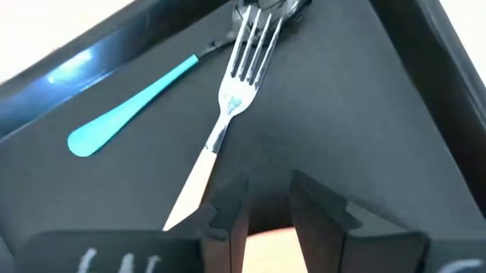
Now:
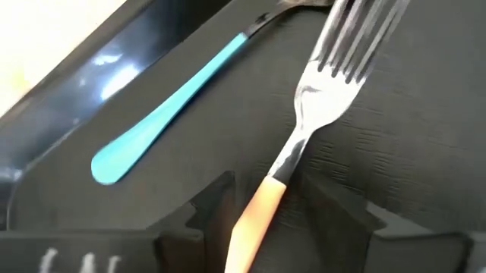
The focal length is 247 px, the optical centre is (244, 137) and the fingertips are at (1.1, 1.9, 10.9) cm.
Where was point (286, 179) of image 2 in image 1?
[216, 150]
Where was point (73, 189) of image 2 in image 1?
[50, 161]
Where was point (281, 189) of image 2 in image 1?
[213, 157]
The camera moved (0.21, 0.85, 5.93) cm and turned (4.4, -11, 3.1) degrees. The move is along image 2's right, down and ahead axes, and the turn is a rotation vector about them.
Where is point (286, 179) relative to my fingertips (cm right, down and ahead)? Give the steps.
In image 1: (216, 150)
Lens distortion: too large to triangulate
Depth ≈ 10.2 cm
Right of the camera = (x - centre x) × depth / focal length = (286 - 244) × 10.2 / 247 = 1.7 cm
Down from the camera = (y - centre y) × depth / focal length = (179 - 137) × 10.2 / 247 = 1.7 cm
From the fingertips = (right, down, depth) - fingertips = (1.7, 1.7, 10.2) - (1.1, 1.9, 10.9) = (0.6, -0.2, -0.7) cm
Is that point where the fingertips would close? yes
